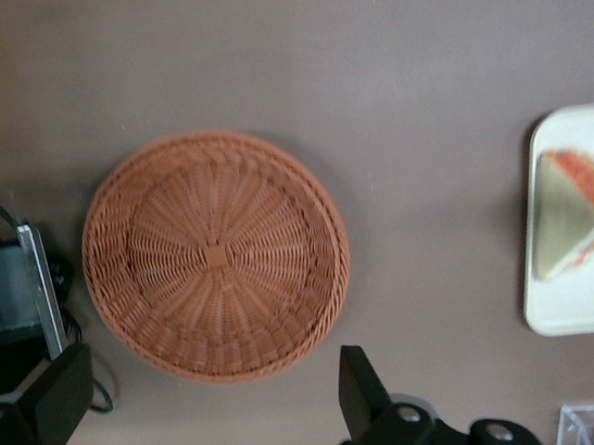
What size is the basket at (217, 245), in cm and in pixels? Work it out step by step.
Actual size: about 29.0 cm
Edges: (84, 257), (349, 257)
Size in pixels = 349 - 84 = 265 px
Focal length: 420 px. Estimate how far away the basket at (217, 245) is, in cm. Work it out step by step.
Distance from the camera = focal length * actual size / size in pixels = 420 * 29.0 / 265 = 46.0 cm
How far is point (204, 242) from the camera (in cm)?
49.8
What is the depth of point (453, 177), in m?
0.474
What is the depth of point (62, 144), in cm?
49.0
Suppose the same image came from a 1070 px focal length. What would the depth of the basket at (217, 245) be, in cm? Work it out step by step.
Distance from the camera = focal length * actual size / size in pixels = 1070 * 29.0 / 265 = 117.1 cm
